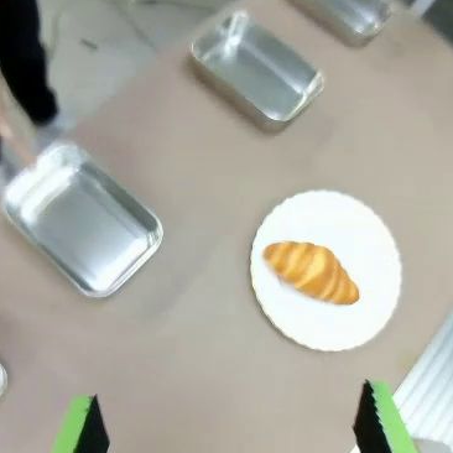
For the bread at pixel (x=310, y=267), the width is 63 mm.
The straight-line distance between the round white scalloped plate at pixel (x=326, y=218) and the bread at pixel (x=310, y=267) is 95 mm.
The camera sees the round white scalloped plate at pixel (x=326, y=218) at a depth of 610 mm.
